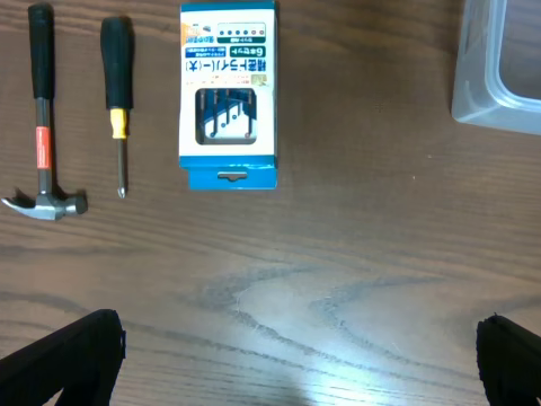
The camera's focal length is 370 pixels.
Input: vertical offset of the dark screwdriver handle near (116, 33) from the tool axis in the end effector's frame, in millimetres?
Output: 66 up
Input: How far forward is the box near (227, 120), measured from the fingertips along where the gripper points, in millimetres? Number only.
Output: 230
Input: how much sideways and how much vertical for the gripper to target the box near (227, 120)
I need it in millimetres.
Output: 61 left / 1 up
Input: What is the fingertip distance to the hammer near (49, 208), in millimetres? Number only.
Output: 300
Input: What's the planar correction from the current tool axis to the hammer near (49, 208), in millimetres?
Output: 212 left / 66 down
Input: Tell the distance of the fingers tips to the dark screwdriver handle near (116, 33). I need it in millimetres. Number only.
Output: 312
